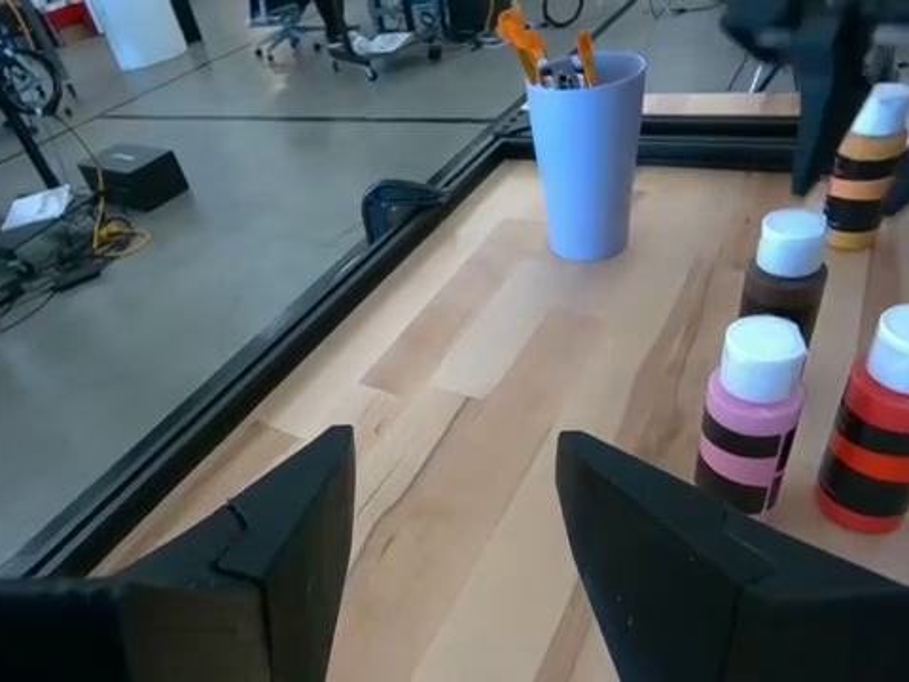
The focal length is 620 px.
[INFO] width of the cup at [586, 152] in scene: 2.6 inches
